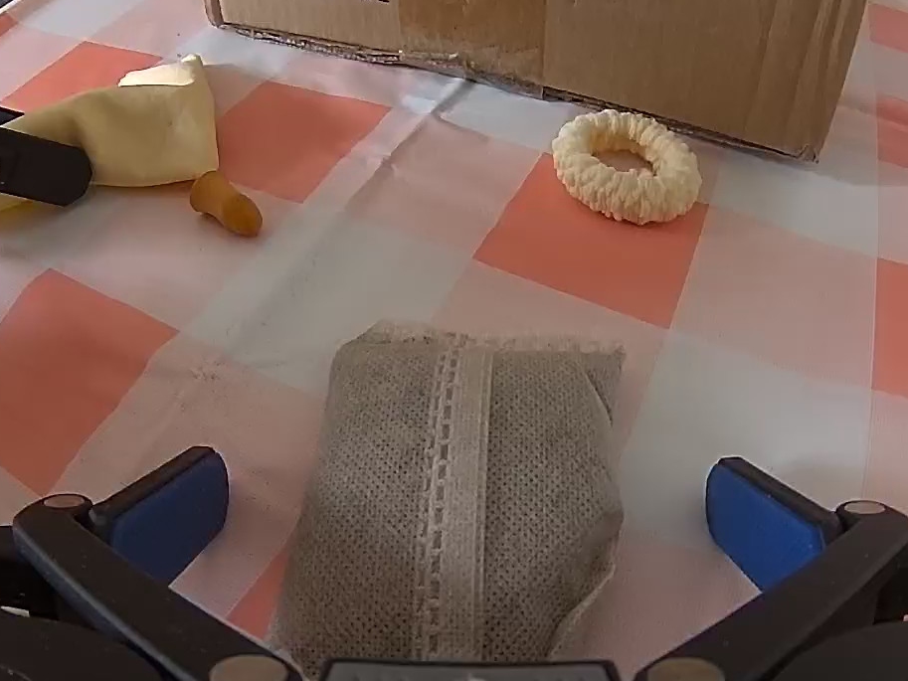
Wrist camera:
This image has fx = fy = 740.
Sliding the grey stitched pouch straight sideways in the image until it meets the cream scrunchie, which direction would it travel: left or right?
Right.
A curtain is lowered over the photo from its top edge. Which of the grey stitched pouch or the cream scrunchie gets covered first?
The cream scrunchie.
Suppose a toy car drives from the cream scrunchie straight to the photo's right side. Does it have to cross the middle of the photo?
No.
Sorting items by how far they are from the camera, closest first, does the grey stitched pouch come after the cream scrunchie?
No.
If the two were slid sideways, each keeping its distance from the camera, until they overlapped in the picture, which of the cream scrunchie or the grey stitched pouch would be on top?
The grey stitched pouch.
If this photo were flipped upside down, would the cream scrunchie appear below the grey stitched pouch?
Yes.
